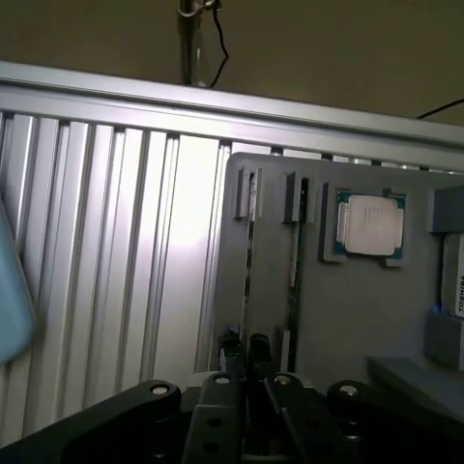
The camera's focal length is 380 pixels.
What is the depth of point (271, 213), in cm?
27.8
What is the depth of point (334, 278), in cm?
28.0
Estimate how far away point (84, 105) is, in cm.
27.7
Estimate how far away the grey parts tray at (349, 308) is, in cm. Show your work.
Real span ≈ 16.7 cm
Edges: (218, 264), (438, 287)
Apparent span = √((438 - 218)² + (287 - 264)²) = 221 px
Distance from the camera = focal length × real span / apparent span = 380 × 16.7 / 221 = 28.7 cm
